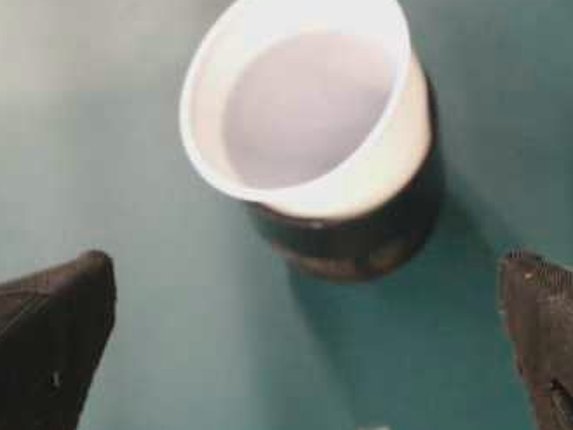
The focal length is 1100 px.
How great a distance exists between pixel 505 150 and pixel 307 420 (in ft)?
0.408

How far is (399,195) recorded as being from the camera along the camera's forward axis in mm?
343

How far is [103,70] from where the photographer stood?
1.492 ft

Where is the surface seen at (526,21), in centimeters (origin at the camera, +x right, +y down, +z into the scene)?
(9.4, -7.6, 42.6)

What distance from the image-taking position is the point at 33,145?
44.6 cm

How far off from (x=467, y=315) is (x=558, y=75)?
10.3 cm

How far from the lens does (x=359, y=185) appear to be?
1.048 feet

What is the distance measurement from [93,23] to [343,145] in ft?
0.465

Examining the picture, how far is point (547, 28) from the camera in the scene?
1.390 ft

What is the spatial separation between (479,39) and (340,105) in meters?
0.081

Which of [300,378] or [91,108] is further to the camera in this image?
[91,108]

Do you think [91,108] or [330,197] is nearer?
[330,197]

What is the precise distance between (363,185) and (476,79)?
119 mm

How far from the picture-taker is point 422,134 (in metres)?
0.337

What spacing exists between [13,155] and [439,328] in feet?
0.613

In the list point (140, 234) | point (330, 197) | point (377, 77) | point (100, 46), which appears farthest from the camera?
point (100, 46)

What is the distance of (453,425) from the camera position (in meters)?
0.366

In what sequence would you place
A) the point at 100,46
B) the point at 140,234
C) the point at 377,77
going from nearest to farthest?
the point at 377,77, the point at 140,234, the point at 100,46

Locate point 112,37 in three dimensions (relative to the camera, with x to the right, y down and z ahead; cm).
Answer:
(-7.2, -7.3, 46.1)

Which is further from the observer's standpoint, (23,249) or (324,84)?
(23,249)

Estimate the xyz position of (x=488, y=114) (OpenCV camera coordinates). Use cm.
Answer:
(7.6, -3.8, 41.3)

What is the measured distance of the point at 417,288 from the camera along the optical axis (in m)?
0.389

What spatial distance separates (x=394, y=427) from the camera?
37.0 centimetres
